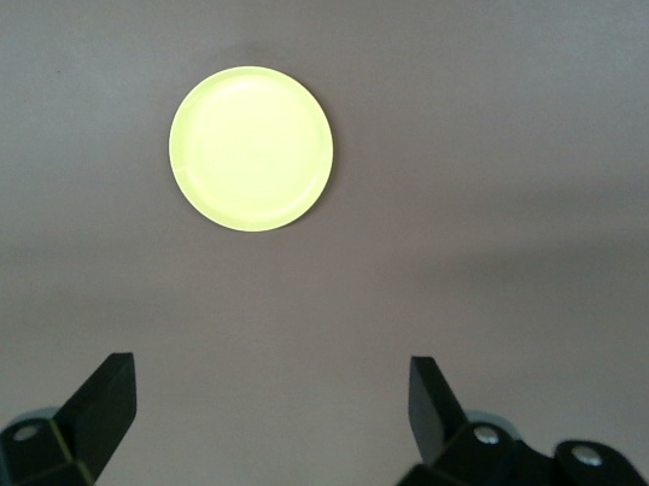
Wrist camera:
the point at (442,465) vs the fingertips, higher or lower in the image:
lower
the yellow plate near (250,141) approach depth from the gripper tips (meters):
0.387
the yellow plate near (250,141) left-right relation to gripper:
left
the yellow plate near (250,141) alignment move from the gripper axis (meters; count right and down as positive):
[-0.052, -0.081]
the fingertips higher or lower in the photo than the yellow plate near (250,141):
lower
